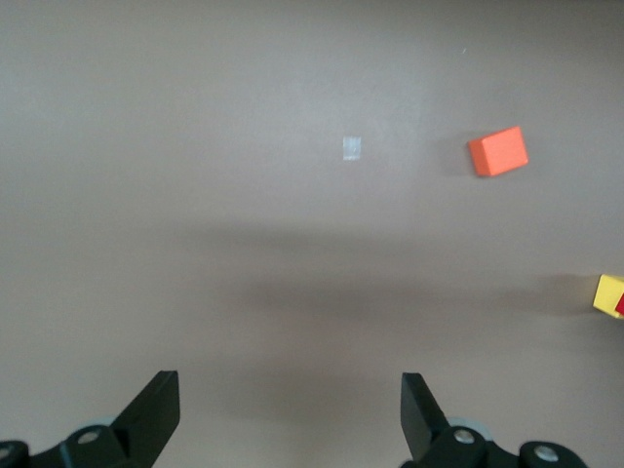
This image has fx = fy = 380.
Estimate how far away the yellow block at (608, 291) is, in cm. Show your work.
Physical size: about 5.4 cm
Endpoints: (608, 276), (608, 314)
Size in pixels = 314 - 276 = 38 px
Depth = focal length * physical size / size in pixels = 380 * 5.4 / 38 = 54.0 cm
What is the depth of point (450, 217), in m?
0.543
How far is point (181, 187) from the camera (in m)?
0.545
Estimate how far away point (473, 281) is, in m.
0.560
